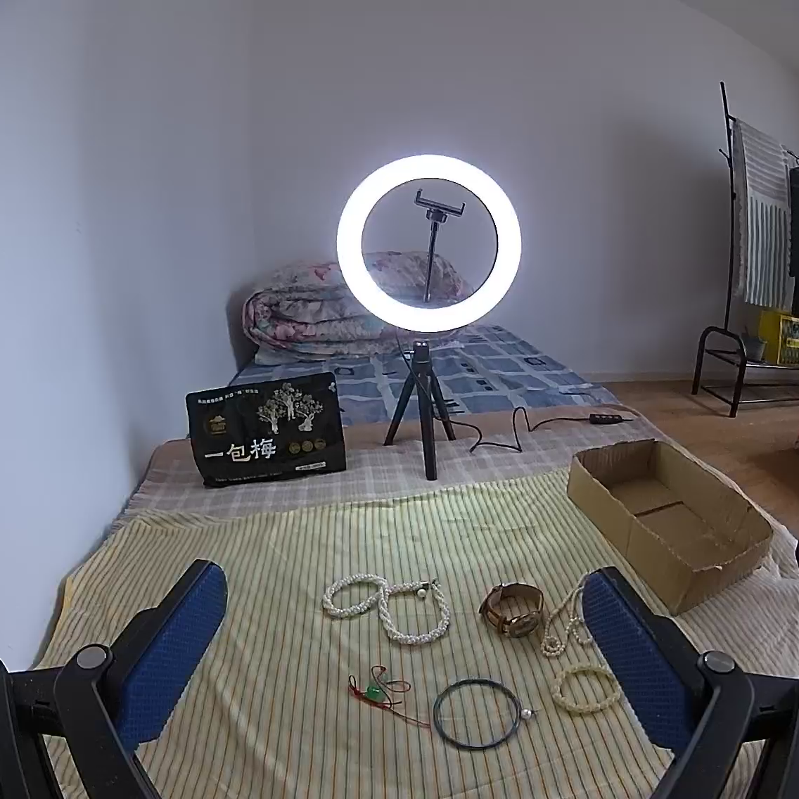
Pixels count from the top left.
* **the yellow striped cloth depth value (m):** 0.24
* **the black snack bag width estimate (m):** 0.15
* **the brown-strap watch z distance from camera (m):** 0.39
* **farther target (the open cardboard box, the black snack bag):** black snack bag
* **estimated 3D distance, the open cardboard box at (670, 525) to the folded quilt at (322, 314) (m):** 1.12
